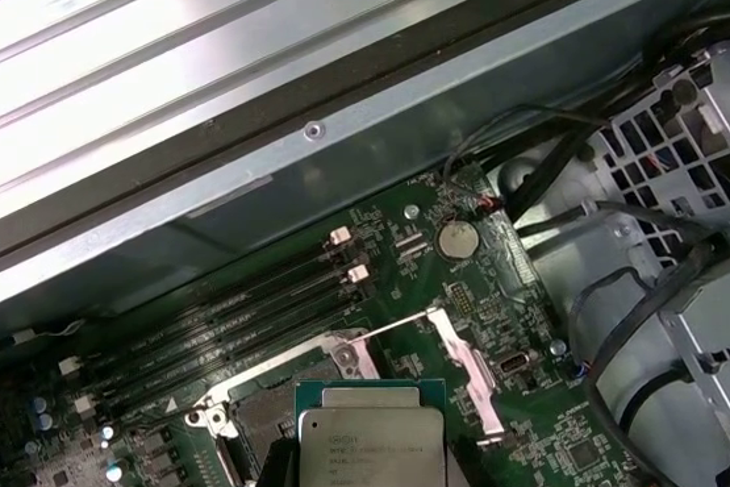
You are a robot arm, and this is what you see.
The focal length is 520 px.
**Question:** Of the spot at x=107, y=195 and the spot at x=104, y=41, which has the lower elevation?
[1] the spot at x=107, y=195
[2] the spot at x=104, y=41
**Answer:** [2]

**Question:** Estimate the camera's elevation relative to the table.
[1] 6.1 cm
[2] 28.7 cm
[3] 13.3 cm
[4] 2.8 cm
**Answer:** [2]

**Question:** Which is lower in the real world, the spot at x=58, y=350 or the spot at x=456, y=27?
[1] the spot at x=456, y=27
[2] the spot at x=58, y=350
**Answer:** [2]

